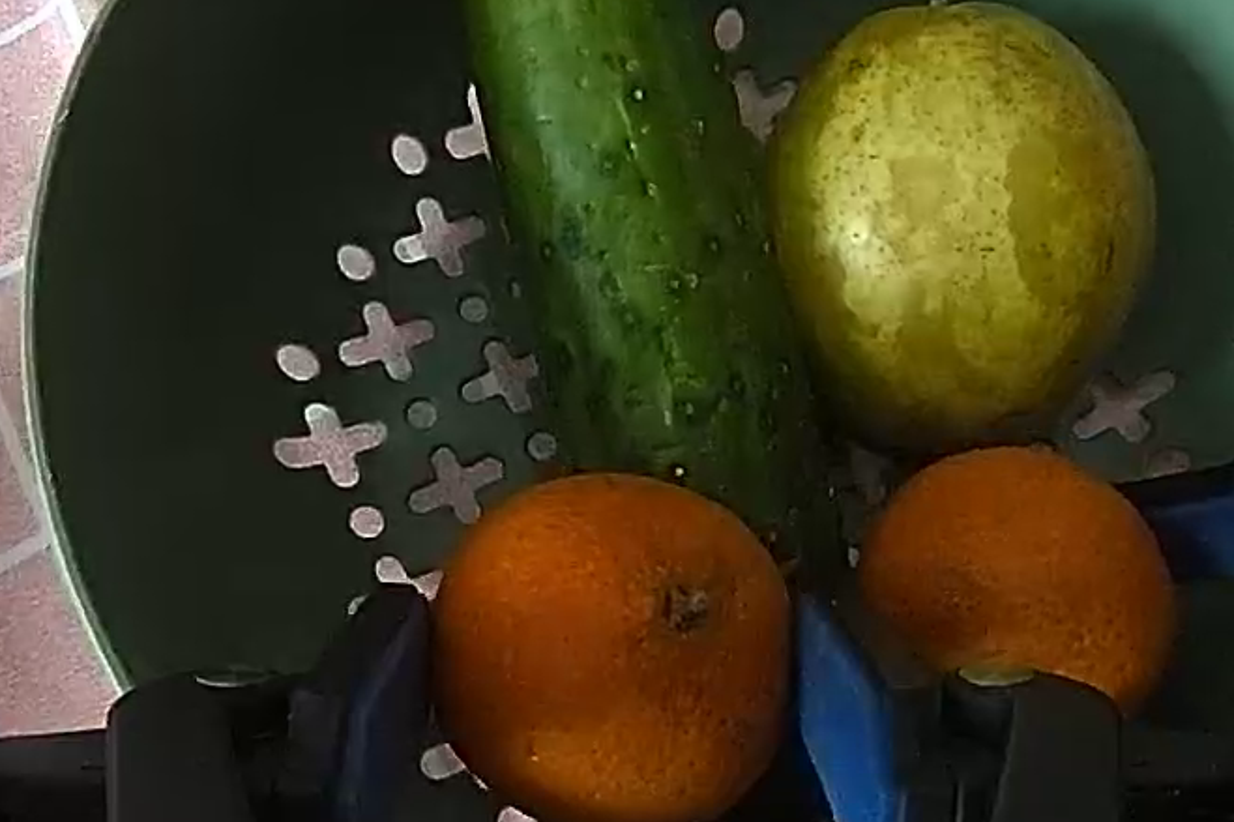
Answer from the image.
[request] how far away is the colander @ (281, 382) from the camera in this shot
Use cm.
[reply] 21.1 cm.
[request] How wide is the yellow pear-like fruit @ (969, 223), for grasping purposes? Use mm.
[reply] 55 mm.
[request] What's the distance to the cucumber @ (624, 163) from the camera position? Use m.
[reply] 0.181 m.
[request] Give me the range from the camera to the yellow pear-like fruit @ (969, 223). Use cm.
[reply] 18.6 cm.
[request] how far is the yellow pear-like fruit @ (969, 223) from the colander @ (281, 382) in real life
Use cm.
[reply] 10.5 cm.
